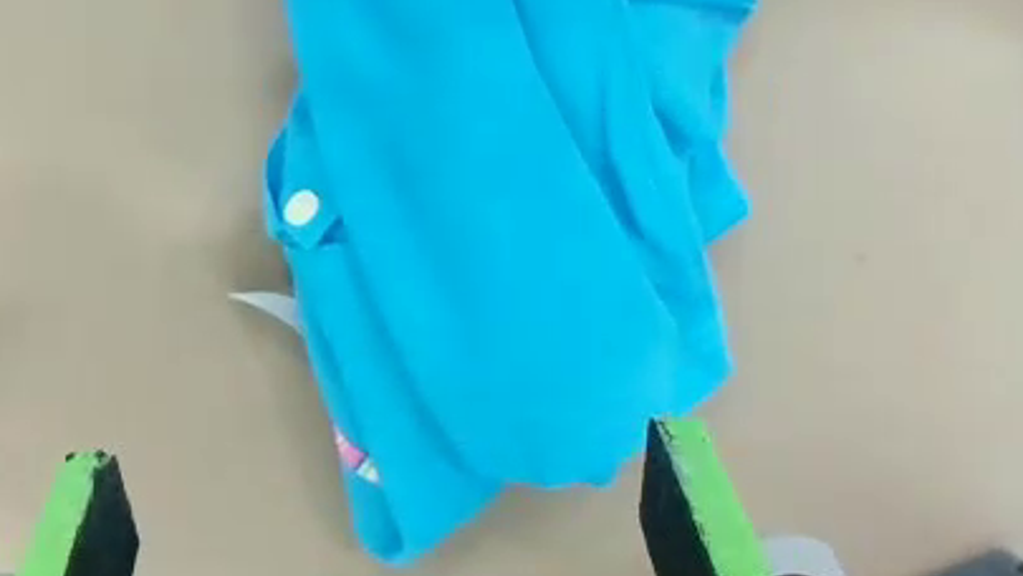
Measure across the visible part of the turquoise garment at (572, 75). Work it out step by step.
Actual size ≈ 13.7 cm
Endpoints: (300, 79), (722, 74)
Apparent size = √((722 - 300)² + (79 - 74)²) = 422 px
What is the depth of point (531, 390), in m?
0.278
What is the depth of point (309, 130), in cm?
28.2
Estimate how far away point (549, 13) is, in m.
0.264
